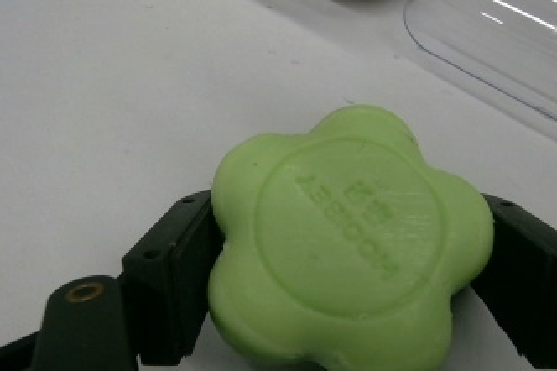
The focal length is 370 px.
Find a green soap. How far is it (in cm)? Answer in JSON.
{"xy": [358, 229], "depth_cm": 6.3}
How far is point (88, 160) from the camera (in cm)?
11.7
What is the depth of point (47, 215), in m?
0.11
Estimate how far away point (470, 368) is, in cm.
9.7
